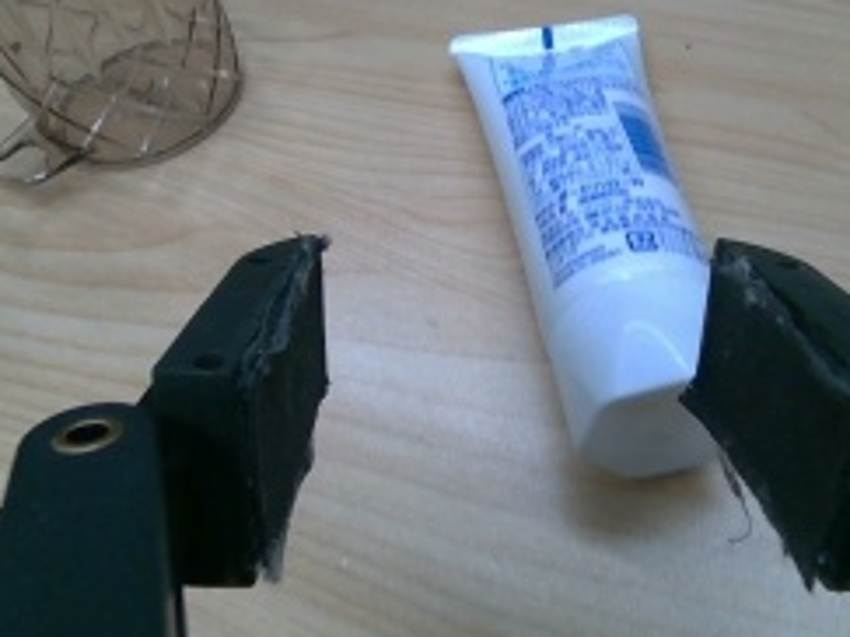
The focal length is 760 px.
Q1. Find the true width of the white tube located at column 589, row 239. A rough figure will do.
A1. roughly 0.04 m

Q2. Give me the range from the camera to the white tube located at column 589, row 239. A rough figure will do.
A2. Depth: 0.16 m.

